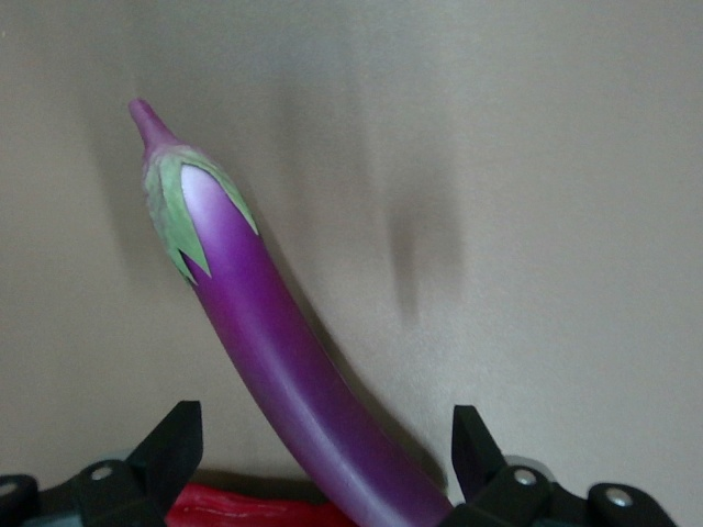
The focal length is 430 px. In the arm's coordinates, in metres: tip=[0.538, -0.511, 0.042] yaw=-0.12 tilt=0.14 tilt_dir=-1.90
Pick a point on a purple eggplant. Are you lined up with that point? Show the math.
Purple eggplant: pixel (365, 472)
Where the gripper would land: (329, 424)
Gap right in the image ≈ 0.014 m
Gap up in the image ≈ -0.023 m
Image right, in the arm's axes = (cos(yaw), sin(yaw)) = (cos(-0.12), sin(-0.12)) = (0.993, -0.120)
Image up, in the arm's axes = (-sin(yaw), cos(yaw)) = (0.120, 0.993)
Move = gap right × image right + gap up × image up = 0.014 × (0.993, -0.120) + (-0.023) × (0.120, 0.993) = (0.011, -0.025) m
Target = tip + move = (0.538, -0.511) + (0.011, -0.025) = (0.549, -0.536) m
Distance to move = √(0.011² + (-0.025)²) = 0.027 m
Lined up (within 0.02 m)? 0.027 ≥ 0.02, so no
